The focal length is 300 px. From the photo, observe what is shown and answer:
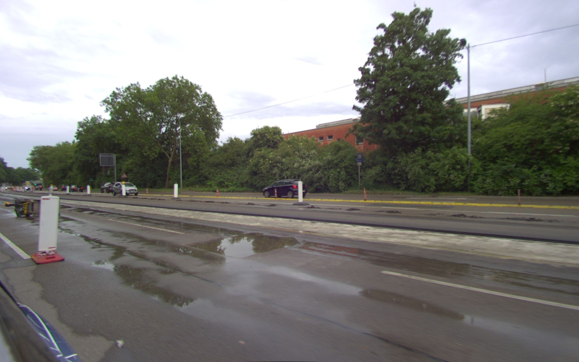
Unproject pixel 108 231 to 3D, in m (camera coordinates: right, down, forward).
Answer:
(-5.44, 1.55, 9.25)

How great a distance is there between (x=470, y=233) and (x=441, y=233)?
0.66 meters

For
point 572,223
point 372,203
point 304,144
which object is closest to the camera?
point 572,223

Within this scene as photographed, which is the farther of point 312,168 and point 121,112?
point 121,112

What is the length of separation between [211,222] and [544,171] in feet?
63.0

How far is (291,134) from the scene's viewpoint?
42869 mm

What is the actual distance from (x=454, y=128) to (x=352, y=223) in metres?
16.2

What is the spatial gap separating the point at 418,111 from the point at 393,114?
80.9 inches

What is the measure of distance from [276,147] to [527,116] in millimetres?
25440

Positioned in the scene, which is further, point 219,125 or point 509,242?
point 219,125

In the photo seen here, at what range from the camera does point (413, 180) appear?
22.4 metres

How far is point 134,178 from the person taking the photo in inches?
2272

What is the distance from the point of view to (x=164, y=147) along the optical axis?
174 feet

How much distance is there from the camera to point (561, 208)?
11.1 m

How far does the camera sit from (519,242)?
6385 mm

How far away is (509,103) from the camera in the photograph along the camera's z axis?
68.1 feet

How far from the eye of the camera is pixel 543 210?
11079 mm

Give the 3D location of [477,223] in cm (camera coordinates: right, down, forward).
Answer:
(534, 118, 834)

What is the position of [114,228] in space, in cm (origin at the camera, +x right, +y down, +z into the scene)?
(-565, 157, 996)

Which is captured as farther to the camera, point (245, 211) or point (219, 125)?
point (219, 125)

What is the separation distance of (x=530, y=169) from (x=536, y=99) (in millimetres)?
5522

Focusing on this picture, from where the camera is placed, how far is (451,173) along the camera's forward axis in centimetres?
2035

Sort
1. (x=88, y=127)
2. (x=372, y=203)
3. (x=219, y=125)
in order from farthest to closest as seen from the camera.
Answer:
(x=88, y=127) > (x=219, y=125) > (x=372, y=203)
